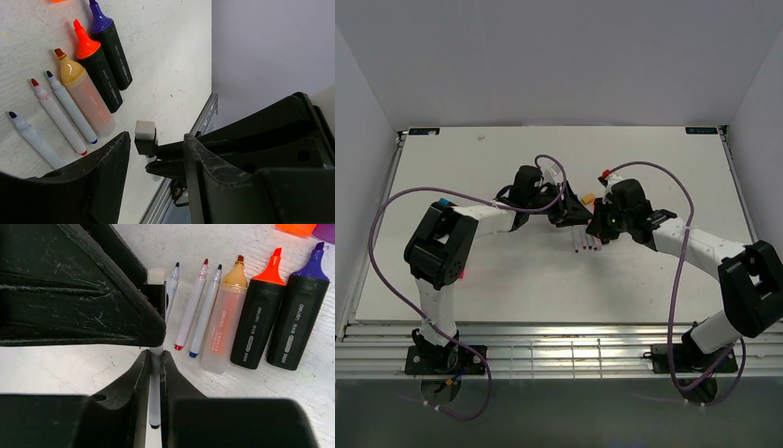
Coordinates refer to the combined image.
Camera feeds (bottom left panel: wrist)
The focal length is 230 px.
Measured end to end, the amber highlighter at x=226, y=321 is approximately 4.1 inches.
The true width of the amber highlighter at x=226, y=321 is 0.9 inches.
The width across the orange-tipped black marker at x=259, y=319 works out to 1.1 inches.
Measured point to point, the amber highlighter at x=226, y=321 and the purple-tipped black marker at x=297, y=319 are 2.1 inches apart.
